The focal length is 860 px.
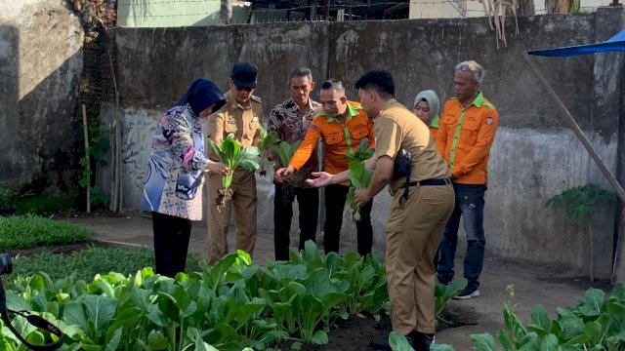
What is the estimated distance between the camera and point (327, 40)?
1038 cm

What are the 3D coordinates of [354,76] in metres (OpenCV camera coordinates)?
(0.49, -1.16, 10.12)

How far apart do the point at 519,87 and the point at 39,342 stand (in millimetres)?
5809

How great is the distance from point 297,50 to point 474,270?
14.0 feet

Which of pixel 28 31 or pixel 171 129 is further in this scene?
pixel 28 31

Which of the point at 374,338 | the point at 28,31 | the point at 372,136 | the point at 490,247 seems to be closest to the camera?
the point at 374,338

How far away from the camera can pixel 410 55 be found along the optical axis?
9656 millimetres

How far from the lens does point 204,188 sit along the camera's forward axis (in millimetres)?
11383

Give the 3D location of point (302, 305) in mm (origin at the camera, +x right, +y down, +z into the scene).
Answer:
(-70, 888, 5863)

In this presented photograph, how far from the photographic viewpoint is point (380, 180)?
5609 millimetres

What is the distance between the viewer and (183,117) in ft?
21.6

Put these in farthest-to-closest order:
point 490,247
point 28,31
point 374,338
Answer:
point 28,31 → point 490,247 → point 374,338

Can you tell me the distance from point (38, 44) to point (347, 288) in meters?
7.85

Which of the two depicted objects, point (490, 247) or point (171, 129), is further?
point (490, 247)

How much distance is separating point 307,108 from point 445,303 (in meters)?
2.21

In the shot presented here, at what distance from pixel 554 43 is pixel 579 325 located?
4087mm

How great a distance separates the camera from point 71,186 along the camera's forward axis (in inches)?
507

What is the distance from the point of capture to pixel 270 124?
800cm

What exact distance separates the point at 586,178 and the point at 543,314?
324cm

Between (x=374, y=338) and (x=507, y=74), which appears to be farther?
(x=507, y=74)

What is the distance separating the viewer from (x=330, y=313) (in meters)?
6.37

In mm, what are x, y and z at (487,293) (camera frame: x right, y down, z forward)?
(1566, 1060, 7691)

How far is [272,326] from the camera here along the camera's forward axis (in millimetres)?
5480
